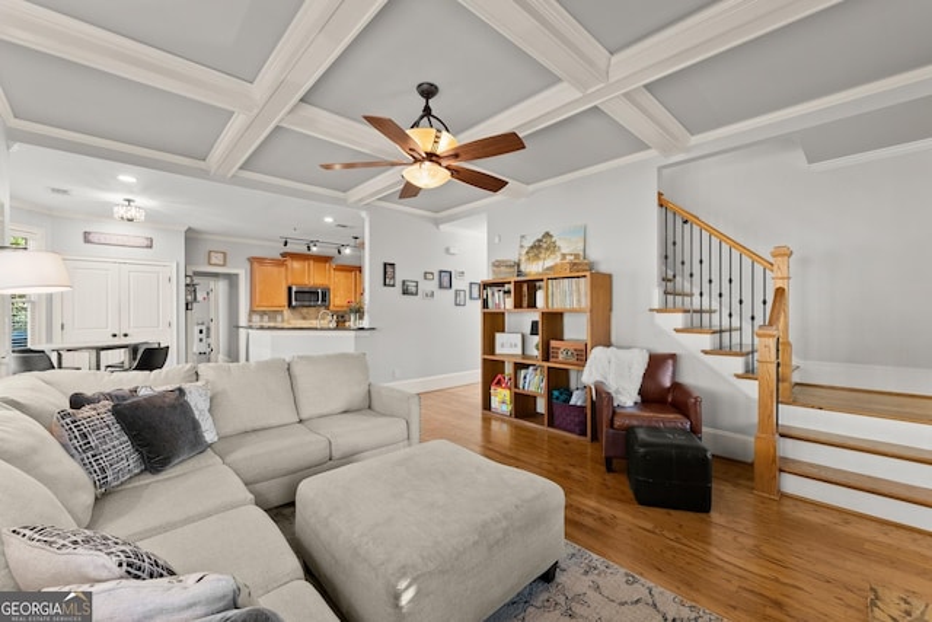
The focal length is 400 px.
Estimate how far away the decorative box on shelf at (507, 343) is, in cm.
477.3
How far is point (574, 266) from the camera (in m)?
4.082
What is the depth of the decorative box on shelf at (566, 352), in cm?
412.1
